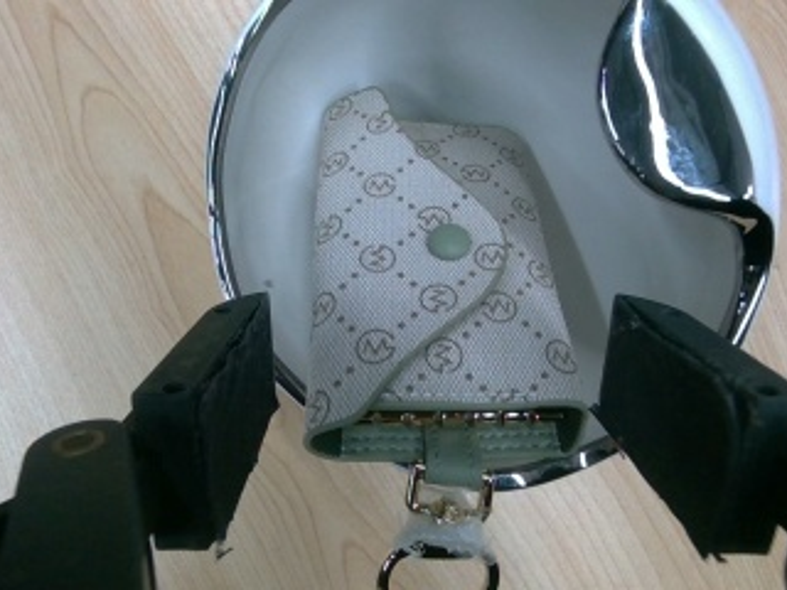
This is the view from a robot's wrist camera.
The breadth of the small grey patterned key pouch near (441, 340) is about 2.3 in.
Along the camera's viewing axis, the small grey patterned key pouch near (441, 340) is 4.7 in out.
